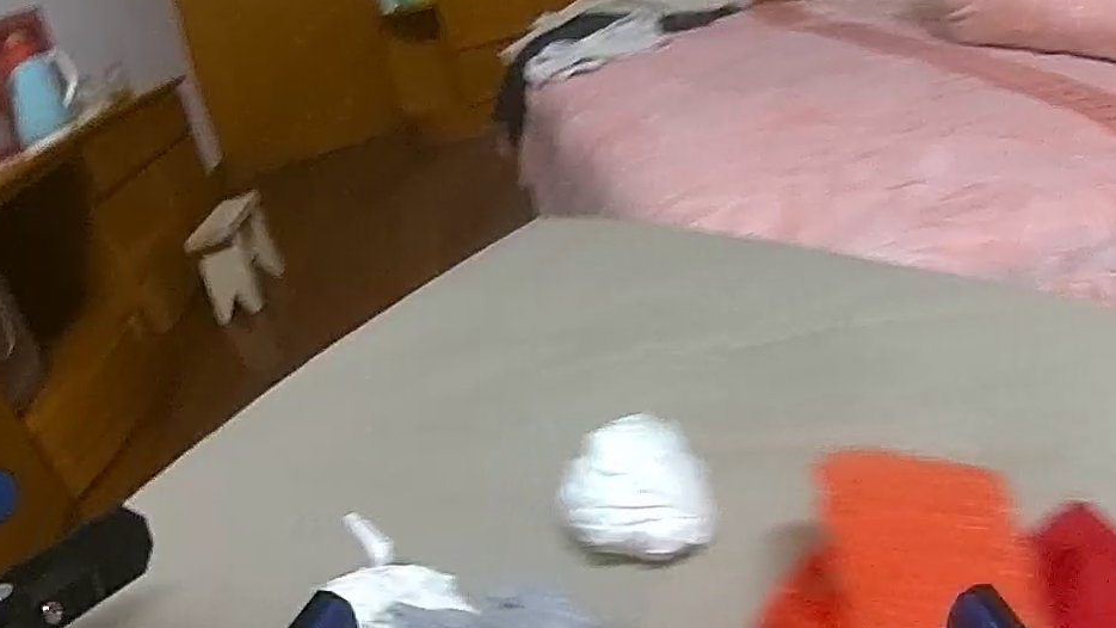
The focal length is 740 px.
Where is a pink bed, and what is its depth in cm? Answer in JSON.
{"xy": [1011, 145], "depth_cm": 71.5}
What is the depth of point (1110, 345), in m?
0.33
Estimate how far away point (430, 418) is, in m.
0.37
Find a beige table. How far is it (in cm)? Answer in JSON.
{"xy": [462, 407], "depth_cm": 36.8}
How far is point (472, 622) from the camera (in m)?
0.20
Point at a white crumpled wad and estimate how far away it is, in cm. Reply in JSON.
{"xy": [641, 487], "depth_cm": 24.9}
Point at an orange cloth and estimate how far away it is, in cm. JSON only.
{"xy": [928, 598], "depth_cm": 17.0}
